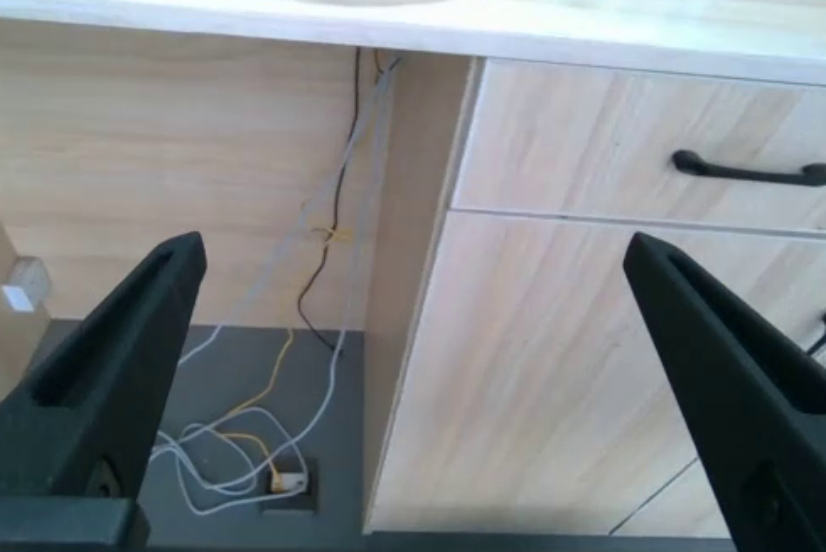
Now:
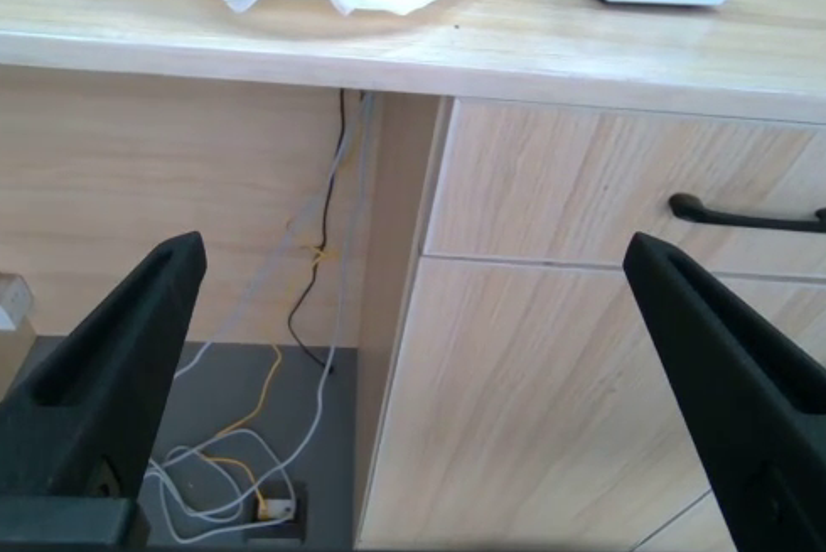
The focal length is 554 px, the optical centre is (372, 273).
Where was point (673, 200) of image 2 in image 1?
[676, 155]
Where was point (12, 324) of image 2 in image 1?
[31, 306]
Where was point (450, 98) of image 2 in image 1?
[482, 60]
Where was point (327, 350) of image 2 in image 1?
[337, 333]
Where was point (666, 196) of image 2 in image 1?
[670, 152]
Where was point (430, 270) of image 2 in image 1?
[456, 224]
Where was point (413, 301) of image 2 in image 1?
[439, 255]
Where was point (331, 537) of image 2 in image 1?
[342, 511]
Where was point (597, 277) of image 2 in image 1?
[606, 231]
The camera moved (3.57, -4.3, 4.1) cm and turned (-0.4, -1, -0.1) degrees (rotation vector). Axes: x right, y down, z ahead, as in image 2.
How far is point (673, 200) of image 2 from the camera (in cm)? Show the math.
In image 1: (676, 155)
Lens distortion: small
Corrected for the turn = (676, 155) rotated by (0.4, 1, 0.1) degrees = (689, 150)
Disparity in y = 150 − 200 = -50 px
Pixels from centre = 150 − 273 = -123 px
Depth = (focal length × move down − pixels from centre × move ahead) / disparity = (554 × (-4.3) − (-123) × 4.1) / (-50) = (-2382.2 − (-504.3)) / (-50) = -1877.9 / (-50) = 37.6 cm
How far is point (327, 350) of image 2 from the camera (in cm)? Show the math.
In image 1: (337, 333)
Lens distortion: small
Corrected for the turn = (337, 333) rotated by (0.4, 1, 0.1) degrees = (347, 329)
Disparity in y = 329 − 350 = -21 px
Pixels from centre = 329 − 273 = 56 px
Depth = (focal length × move down − pixels from centre × move ahead) / disparity = (554 × (-4.3) − 56 × 4.1) / (-21) = (-2382.2 − 229.6) / (-21) = -2611.8 / (-21) = 124.4 cm
